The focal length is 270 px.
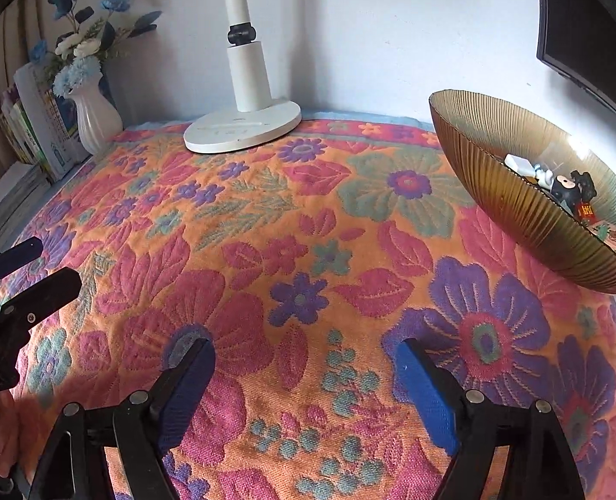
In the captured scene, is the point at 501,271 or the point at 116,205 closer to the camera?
the point at 501,271

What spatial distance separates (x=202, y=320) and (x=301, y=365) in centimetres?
6.1

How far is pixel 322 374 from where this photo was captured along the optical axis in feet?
0.374

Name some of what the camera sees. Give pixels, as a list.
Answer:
- small rigid toys [567,187]

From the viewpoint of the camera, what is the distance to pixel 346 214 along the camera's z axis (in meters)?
0.189

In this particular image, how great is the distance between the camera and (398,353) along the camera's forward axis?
112 millimetres

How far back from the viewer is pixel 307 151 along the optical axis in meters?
0.258

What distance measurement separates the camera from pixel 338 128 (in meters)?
0.292

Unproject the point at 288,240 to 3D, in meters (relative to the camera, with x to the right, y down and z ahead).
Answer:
(-0.013, -0.006, 0.174)

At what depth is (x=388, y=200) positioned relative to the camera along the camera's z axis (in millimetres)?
198

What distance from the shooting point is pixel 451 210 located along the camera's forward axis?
0.187 metres

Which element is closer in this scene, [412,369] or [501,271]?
[412,369]

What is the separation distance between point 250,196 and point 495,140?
284 millimetres

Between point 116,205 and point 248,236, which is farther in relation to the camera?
point 116,205

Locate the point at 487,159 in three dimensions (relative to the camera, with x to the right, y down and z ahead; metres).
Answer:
(0.096, -0.051, 0.113)

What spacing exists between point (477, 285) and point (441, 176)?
4.88 inches

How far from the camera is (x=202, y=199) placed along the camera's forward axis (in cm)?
21.4

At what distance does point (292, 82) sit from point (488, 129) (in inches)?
11.44
